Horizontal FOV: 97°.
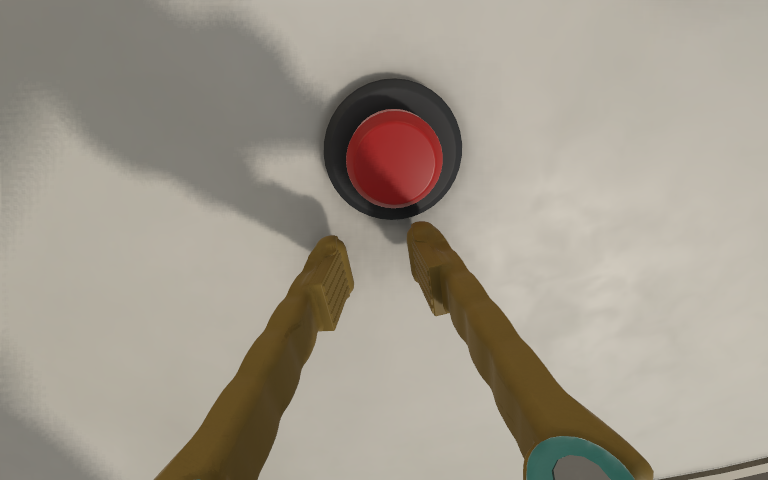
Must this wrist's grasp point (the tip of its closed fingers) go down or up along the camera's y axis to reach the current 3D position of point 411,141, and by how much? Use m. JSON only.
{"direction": "up", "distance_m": 0.051}

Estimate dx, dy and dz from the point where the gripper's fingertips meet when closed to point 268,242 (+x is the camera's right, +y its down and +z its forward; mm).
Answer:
(-65, -8, 21)

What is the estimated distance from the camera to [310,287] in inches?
5.48

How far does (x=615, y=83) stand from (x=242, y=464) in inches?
8.47

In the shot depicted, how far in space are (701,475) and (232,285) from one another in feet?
1.354

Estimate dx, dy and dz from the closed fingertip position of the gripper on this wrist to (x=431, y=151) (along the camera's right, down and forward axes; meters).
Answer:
(0.023, -0.048, -0.030)

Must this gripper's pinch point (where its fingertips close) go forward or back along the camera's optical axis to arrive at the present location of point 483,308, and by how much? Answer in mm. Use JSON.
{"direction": "back", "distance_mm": 67}

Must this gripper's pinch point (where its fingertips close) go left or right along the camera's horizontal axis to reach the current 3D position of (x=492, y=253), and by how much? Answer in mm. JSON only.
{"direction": "right", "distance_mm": 67}

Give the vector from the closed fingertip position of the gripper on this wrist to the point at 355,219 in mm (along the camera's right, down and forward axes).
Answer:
(-14, -21, 16)

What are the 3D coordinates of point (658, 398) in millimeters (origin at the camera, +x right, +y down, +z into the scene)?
(207, 119, 255)

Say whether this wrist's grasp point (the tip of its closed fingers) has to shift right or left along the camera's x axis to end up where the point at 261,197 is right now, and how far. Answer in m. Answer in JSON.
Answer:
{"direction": "left", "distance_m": 0.065}

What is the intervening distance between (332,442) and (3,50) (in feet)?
1.002

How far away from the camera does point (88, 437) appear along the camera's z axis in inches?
10.40

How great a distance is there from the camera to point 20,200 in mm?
186

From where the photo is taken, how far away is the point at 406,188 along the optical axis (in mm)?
153

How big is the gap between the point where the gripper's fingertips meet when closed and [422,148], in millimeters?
61

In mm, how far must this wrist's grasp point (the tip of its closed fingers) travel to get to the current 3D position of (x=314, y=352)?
99

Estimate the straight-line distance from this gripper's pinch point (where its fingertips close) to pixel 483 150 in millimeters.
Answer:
79

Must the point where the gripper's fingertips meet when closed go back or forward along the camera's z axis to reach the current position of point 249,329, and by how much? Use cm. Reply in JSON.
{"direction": "forward", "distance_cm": 4.7}

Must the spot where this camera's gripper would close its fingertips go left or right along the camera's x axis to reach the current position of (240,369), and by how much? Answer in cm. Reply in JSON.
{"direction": "left", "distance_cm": 4.2}
